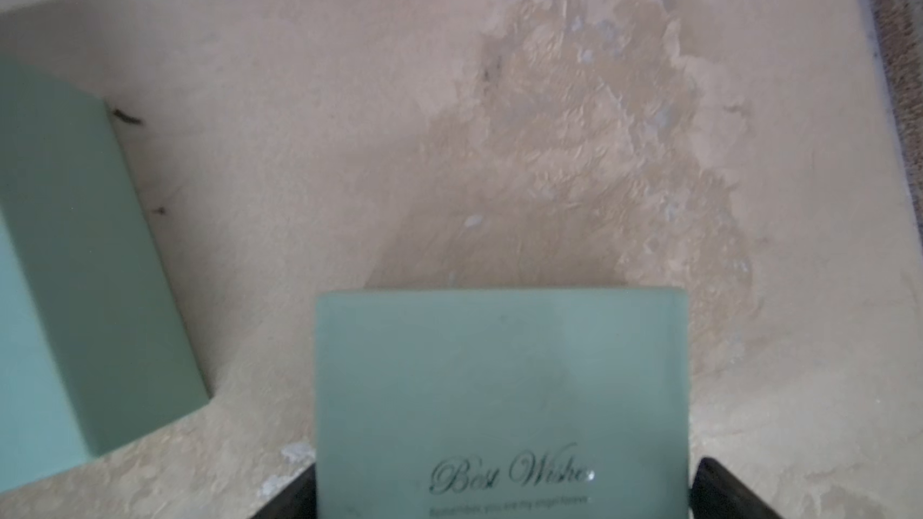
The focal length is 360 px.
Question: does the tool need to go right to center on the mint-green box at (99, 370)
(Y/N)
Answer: N

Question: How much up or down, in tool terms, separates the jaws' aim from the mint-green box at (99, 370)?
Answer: A correction of 32 mm up.

